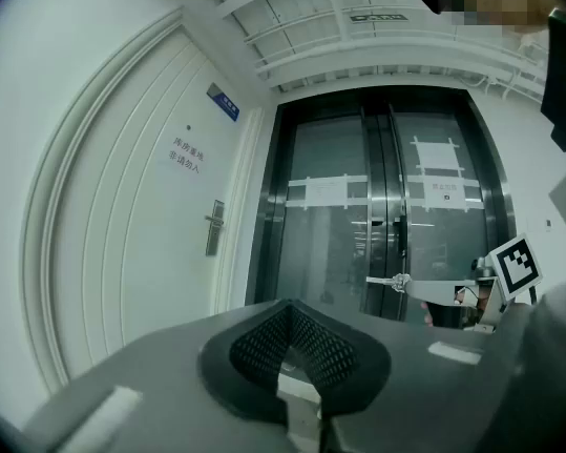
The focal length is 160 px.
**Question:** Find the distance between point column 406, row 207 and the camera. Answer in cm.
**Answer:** It's 81.2 centimetres away.

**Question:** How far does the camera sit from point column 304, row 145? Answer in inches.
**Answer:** 51.1 inches, roughly.

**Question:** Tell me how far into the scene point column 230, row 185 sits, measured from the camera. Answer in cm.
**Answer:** The depth is 98.3 centimetres.

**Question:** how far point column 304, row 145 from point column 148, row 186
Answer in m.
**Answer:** Close to 1.199 metres.

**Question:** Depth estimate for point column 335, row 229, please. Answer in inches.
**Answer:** 41.6 inches, roughly.

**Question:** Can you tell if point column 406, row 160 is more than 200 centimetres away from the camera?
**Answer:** No

